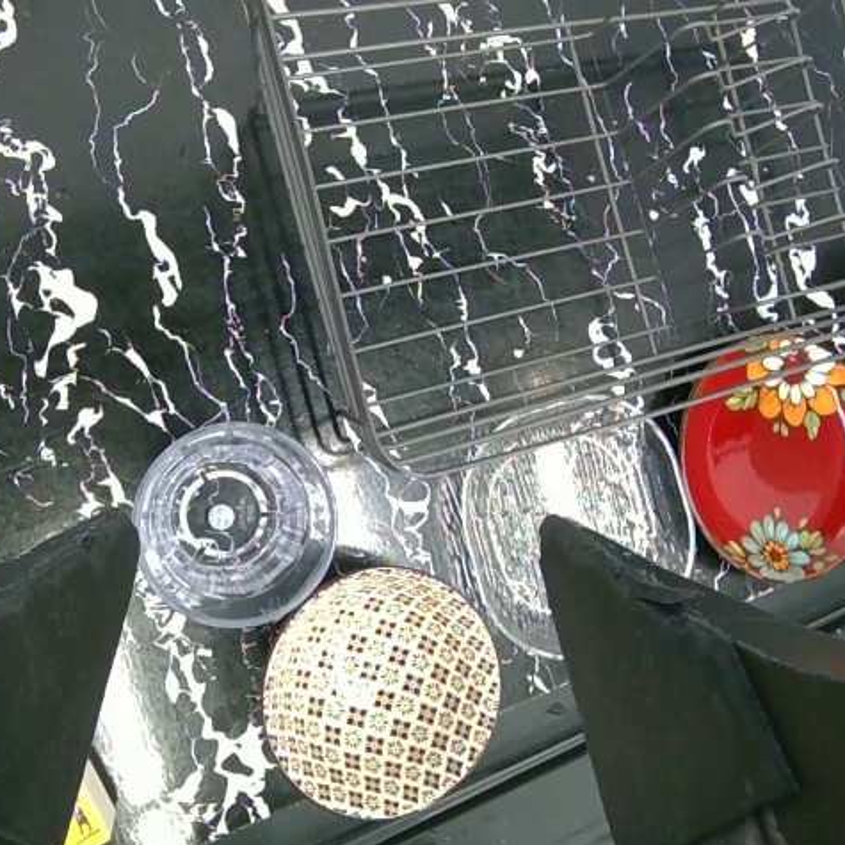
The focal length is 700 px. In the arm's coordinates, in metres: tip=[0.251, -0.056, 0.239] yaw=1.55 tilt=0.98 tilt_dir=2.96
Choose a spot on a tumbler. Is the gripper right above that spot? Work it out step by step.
Tumbler: at (235, 520)
Going straight down, the gripper lands at: (243, 506)
Offset right in the image ≈ -0.004 m
Offset up in the image ≈ -0.007 m
Image right, in the arm's axes = (cos(yaw), sin(yaw)) = (cos(1.55), sin(1.55)) = (0.021, 1.000)
Image up, in the arm's axes = (-sin(yaw), cos(yaw)) = (-1.000, 0.021)
Move = offset right × image right + offset up × image up = -0.004 × (0.021, 1.000) + (-0.007) × (-1.000, 0.021) = (0.007, -0.004) m
New position = tip + move = (0.251, -0.056) + (0.007, -0.004) = (0.258, -0.060) m
Length of the move = √(0.007² + (-0.004)²) = 0.008 m
Lined up (within 0.02 m)? 0.008 < 0.02, so yes
